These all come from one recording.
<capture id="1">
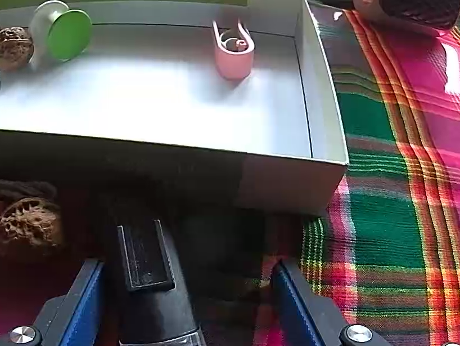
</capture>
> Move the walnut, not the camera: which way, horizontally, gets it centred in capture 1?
Right
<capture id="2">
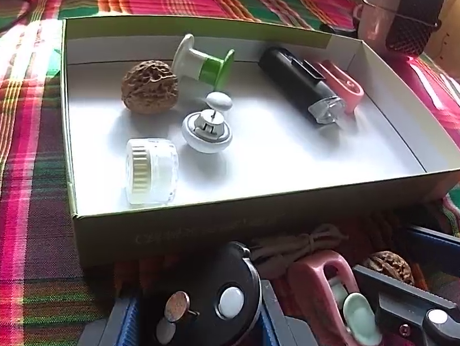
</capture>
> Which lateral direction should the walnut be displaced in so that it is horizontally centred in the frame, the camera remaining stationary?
Right
